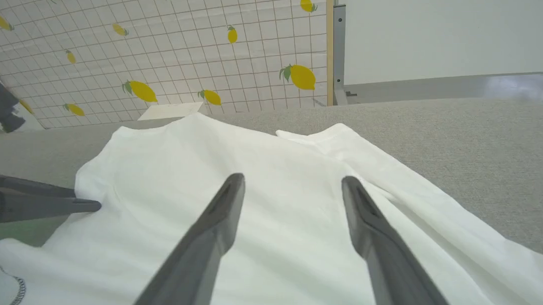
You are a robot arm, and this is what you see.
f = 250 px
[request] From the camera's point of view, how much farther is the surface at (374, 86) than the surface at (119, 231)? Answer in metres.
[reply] My estimate is 0.777 m.
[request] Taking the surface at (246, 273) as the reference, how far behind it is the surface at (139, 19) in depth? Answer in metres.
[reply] That's about 0.595 m.
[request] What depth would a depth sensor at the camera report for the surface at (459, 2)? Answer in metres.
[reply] About 0.777 m.
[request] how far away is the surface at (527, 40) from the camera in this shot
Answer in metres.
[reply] Roughly 0.813 m.
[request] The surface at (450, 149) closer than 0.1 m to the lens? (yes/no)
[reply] no
